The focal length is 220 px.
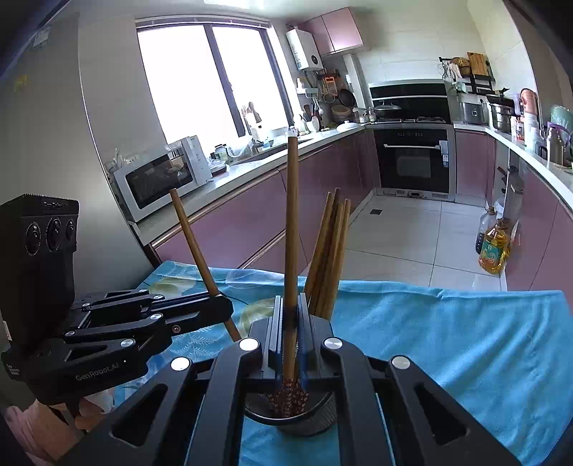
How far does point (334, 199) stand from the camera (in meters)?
0.157

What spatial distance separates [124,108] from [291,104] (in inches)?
66.70

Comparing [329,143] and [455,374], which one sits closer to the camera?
[455,374]

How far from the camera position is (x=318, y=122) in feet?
6.660

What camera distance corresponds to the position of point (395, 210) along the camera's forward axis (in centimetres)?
191.2

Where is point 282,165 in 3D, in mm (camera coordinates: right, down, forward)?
(-26, -435, 1108)

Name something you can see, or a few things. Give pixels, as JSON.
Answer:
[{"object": "black mesh holder", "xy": [293, 421]}]

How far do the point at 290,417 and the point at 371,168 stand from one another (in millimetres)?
2380

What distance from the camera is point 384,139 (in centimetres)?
184.1

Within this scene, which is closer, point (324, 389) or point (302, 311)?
point (324, 389)

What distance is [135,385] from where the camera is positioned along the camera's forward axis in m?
0.227

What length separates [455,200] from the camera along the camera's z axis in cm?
169.2

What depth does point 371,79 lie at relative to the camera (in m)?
1.893

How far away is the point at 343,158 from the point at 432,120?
1058 millimetres

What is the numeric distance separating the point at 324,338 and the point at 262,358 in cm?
2.7

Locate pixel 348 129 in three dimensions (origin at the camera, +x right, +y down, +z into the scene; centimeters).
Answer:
(52.3, -101.2, 163.4)

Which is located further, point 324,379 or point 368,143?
point 368,143

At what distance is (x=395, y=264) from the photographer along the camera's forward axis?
1351 mm
